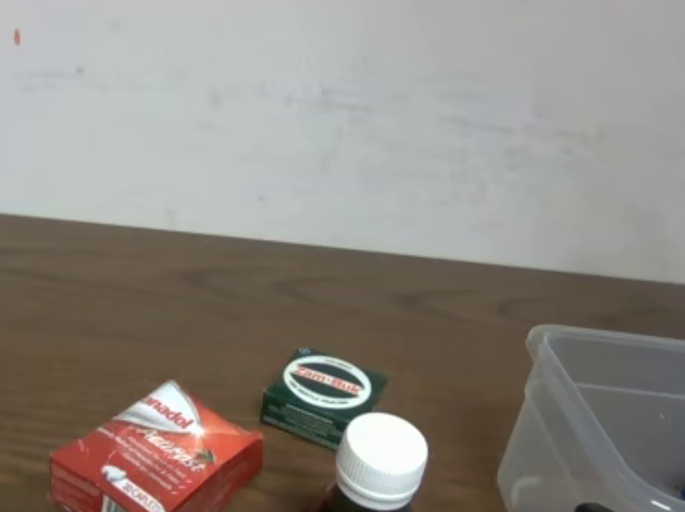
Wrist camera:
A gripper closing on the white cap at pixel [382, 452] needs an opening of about 1.1 in.
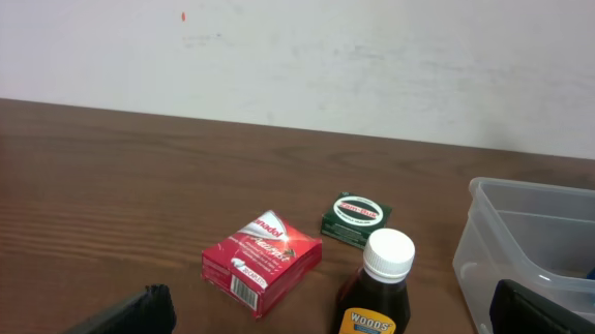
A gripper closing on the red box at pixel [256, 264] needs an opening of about 3.2 in.
